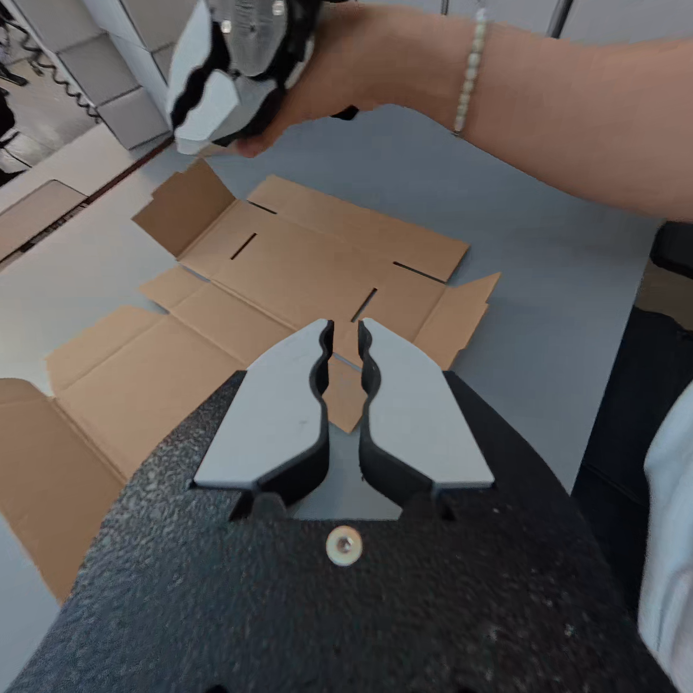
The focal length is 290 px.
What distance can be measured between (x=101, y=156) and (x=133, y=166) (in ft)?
0.23

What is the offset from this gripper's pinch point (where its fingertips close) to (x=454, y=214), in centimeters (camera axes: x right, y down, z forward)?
(11.1, -12.3, 15.2)

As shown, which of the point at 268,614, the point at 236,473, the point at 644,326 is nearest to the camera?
the point at 268,614

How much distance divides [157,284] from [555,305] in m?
0.37

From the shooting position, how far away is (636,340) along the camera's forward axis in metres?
0.25

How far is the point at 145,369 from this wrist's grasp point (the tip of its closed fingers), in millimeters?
212

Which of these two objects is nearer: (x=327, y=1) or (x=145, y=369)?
(x=327, y=1)

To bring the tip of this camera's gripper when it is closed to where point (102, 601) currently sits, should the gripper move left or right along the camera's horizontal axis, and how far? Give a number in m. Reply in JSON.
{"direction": "left", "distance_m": 0.038}

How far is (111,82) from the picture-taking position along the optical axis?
374mm

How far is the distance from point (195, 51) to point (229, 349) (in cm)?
21.1

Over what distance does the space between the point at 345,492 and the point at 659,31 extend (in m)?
0.45

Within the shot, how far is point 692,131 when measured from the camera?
163 mm

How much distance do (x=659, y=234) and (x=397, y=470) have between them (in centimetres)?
39.6

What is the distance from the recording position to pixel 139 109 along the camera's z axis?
40.6 centimetres

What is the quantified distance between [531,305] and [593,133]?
0.12 m

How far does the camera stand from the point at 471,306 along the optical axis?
0.21m

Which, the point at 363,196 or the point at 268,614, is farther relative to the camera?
the point at 363,196

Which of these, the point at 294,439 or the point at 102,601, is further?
the point at 294,439

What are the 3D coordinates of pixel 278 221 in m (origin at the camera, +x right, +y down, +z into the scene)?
(-0.076, -0.139, 0.322)

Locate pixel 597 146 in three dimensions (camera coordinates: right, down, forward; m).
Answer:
(0.157, -0.125, 0.182)

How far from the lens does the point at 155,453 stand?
0.07 meters

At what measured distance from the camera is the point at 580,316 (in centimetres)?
23.0

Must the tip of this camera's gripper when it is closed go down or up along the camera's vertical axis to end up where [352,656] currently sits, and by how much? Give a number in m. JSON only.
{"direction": "down", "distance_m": 0.051}

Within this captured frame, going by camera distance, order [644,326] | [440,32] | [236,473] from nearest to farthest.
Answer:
[236,473] < [440,32] < [644,326]

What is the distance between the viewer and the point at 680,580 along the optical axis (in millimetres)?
172

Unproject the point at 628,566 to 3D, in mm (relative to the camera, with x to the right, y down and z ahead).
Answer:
(186, 145, 191)

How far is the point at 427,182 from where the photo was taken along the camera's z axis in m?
0.32
